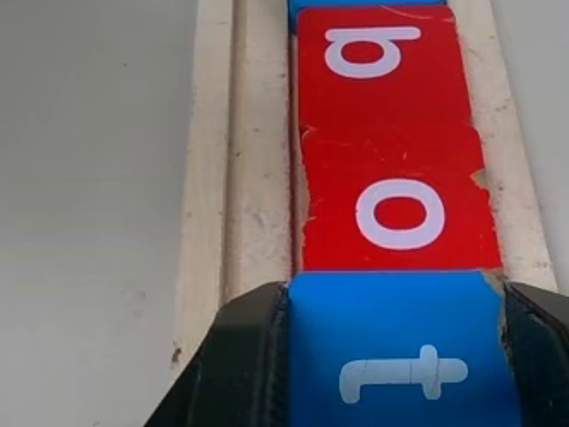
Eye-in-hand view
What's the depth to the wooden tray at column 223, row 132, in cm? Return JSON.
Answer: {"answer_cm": 12.8}
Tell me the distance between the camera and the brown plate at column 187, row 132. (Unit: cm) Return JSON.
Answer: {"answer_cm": null}
